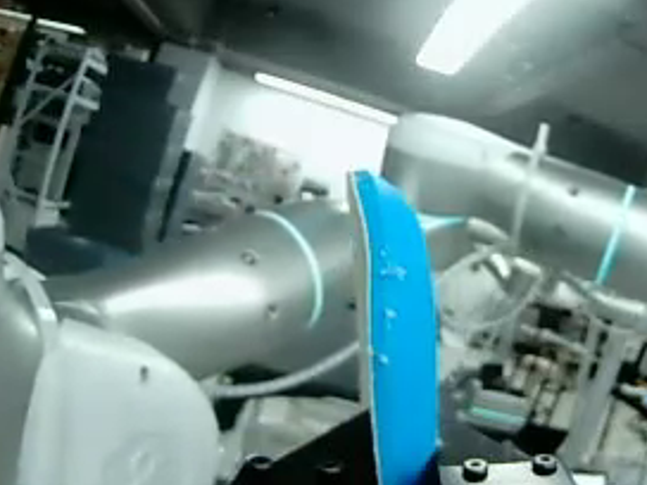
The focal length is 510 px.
**Question:** I'd like the distance from the camera to the point at <234, 17>.
(A) 4.63 m
(B) 2.27 m
**Answer:** (A)

**Question:** How far away does the point at <629, 122> sit from the point where this was shot?
(A) 1.91 m
(B) 3.66 m
**Answer:** (B)

**Question:** what is distance of the point at <583, 89> to the camera
(A) 0.83 m
(B) 0.41 m
(C) 1.70 m
(D) 3.46 m
**Answer:** (D)

**Question:** Out of the point at <181, 58> and the point at <643, 479>, which is closer in?
(A) the point at <643, 479>
(B) the point at <181, 58>
**Answer:** (A)

